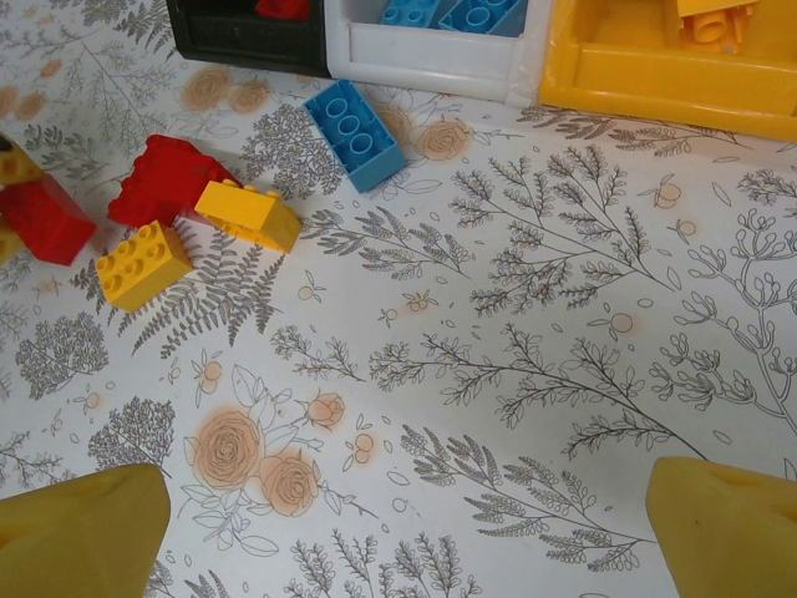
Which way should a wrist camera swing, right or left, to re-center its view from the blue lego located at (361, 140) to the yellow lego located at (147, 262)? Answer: left
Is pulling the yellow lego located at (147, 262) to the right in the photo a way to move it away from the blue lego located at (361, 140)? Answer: no
